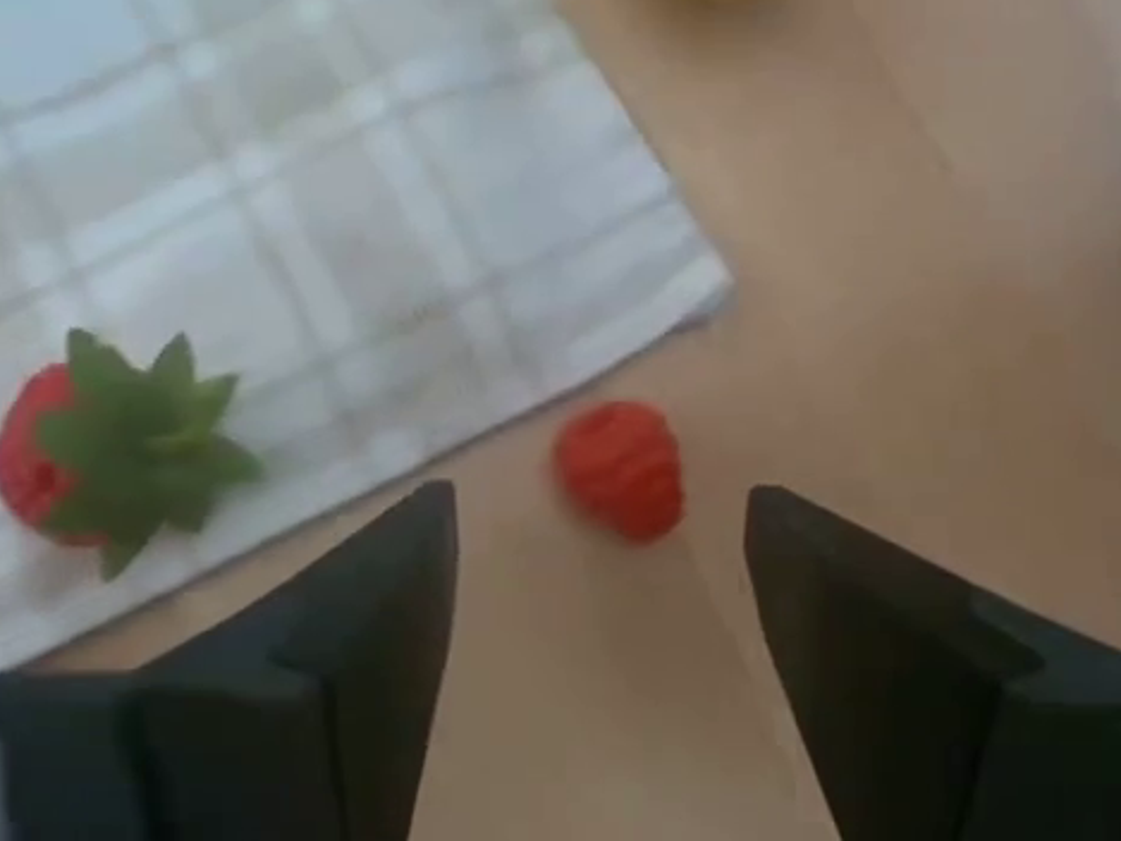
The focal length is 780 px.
1. depth from camera for the red berry at pixel (617, 469)
Roughly is fine.
roughly 14 centimeters
